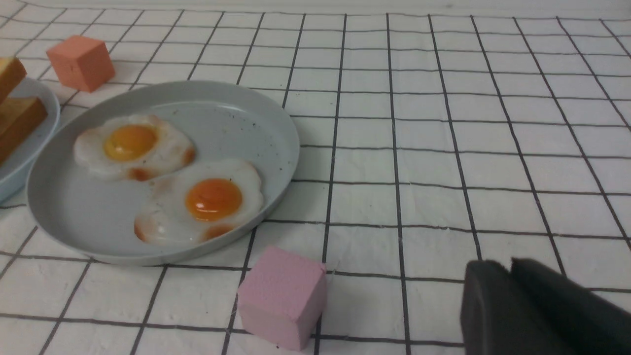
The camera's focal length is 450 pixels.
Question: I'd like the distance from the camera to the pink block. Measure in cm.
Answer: about 22.1 cm

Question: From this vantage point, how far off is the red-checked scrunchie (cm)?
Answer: I don't see the red-checked scrunchie anywhere in the frame.

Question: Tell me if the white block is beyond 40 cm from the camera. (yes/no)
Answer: I don't see any white block in this image.

